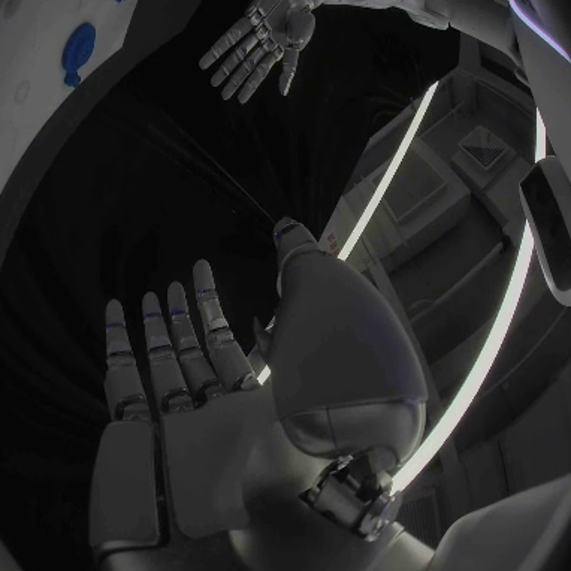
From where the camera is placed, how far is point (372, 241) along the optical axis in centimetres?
236.6

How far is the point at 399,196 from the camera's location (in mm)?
2181

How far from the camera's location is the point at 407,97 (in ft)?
3.44

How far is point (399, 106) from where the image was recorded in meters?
1.14
